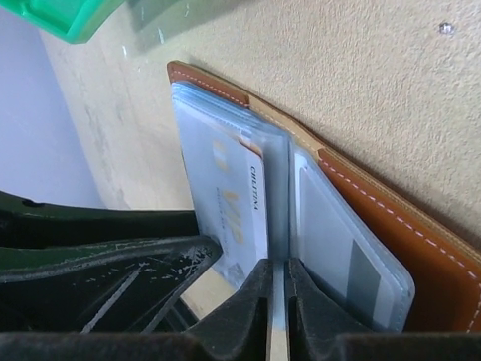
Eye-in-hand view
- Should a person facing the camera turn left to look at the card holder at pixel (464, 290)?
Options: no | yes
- yes
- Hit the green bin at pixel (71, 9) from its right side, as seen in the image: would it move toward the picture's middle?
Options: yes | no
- no
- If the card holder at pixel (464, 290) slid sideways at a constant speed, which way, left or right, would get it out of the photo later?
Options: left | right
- left
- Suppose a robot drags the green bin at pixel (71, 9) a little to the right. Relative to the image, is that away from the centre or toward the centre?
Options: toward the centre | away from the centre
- toward the centre
